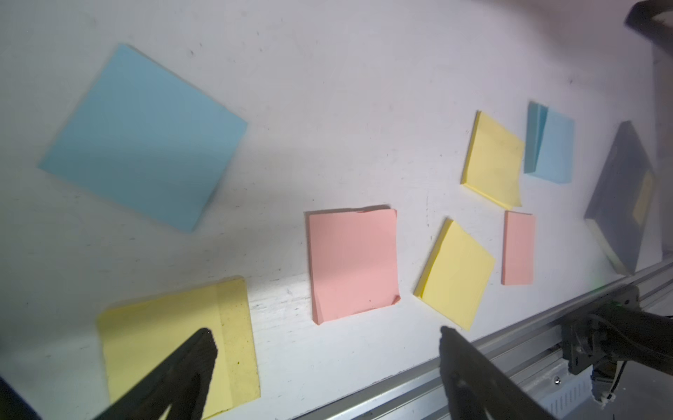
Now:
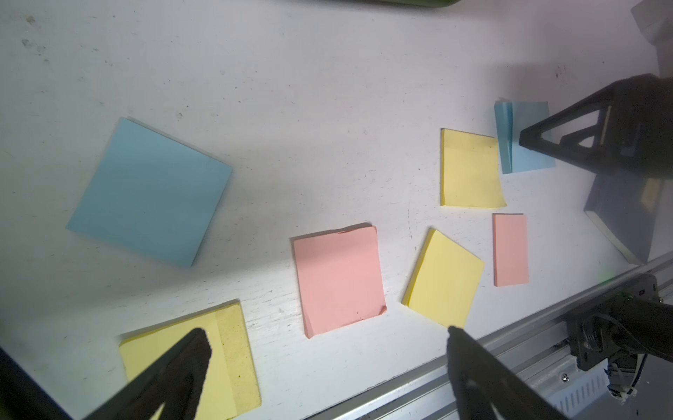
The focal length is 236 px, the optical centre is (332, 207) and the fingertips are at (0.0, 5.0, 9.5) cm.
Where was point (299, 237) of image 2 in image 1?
[315, 212]
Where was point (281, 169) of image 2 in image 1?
[301, 135]
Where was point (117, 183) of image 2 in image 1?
[108, 121]
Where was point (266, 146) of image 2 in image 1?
[286, 106]
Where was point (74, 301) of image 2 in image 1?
[43, 259]
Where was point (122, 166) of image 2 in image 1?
[116, 100]
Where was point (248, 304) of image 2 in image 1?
[253, 282]
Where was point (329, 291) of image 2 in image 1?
[343, 275]
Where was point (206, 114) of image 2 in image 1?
[221, 57]
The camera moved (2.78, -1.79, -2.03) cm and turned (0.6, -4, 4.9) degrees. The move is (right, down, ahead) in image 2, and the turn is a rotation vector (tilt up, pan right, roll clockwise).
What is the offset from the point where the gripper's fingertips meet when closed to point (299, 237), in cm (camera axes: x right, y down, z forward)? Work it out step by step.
In image 1: (315, 212)
Lens distortion: small
Corrected for the turn = (315, 212) rotated by (-0.6, 4, -4.9) degrees = (332, 215)
Shift in x = 332 − 299 = 33 px
Pixels from centre = 332 − 332 = 0 px
Depth = (focal length × move right − pixels from centre × move ahead) ÷ shift = (236 × 2.78 − 0 × (-2.03)) ÷ 33 = (656.08 − 0) ÷ 33 = 656.08 ÷ 33 = 19.9 cm
Right of the camera = (x − centre x) × depth ÷ focal length = (299 − 332) × 19.9 ÷ 236 = -2.8 cm
Down from the camera = (y − centre y) × depth ÷ focal length = (237 − 207) × 19.9 ÷ 236 = 2.5 cm
From the fingertips = (right, down, depth) − fingertips = (-2.8, 2.5, 19.9) − (0.0, 5.0, 9.5) = (-2.8, -2.5, 10.4) cm
Between the fingers? no
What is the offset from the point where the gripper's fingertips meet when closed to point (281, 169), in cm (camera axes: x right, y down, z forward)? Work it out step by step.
In image 1: (301, 135)
Lens distortion: small
Corrected for the turn = (301, 135) rotated by (-0.6, 4, -4.9) degrees = (312, 140)
Shift in x = 312 − 281 = 31 px
Pixels from centre = 312 − 332 = -20 px
Depth = (focal length × move right − pixels from centre × move ahead) ÷ shift = (236 × 2.78 − (-20) × (-2.03)) ÷ 31 = (656.08 − 40.6) ÷ 31 = 615.48 ÷ 31 = 19.9 cm
Right of the camera ≈ -4.3 cm
Down from the camera ≈ -2.9 cm
From the fingertips = (right, down, depth) − fingertips = (-4.3, -2.9, 19.9) − (0.0, 5.0, 9.5) = (-4.3, -7.9, 10.4) cm
Between the fingers? no
